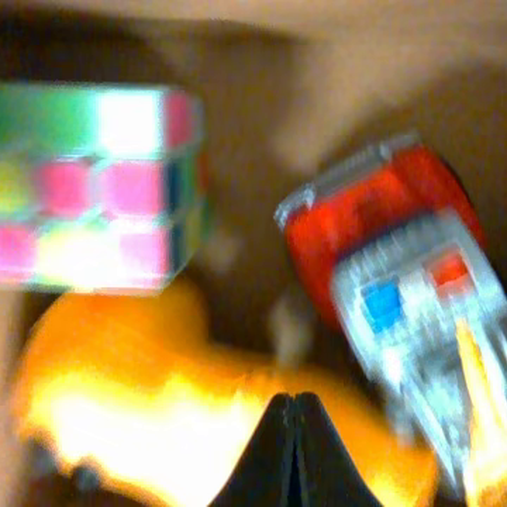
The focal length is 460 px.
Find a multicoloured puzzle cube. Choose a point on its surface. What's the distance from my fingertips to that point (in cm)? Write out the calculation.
Where the fingertips would meet: pixel (296, 416), depth ≈ 9.5 cm
Multicoloured puzzle cube: pixel (83, 168), depth ≈ 11.8 cm
Ahead = object depth - fingertip depth = 11.8 - 9.5 = 2.3 cm
Right of the fingertips ≈ -5.5 cm
Down from the fingertips ≈ -5.6 cm
Straight-line distance = sqrt(ahead^2 + right^2 + down^2) = sqrt(2.3^2 + (-5.5)^2 + (-5.6)^2) = 8.2 cm
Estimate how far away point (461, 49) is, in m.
0.156
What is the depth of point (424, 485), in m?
0.118
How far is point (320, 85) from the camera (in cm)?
16.2
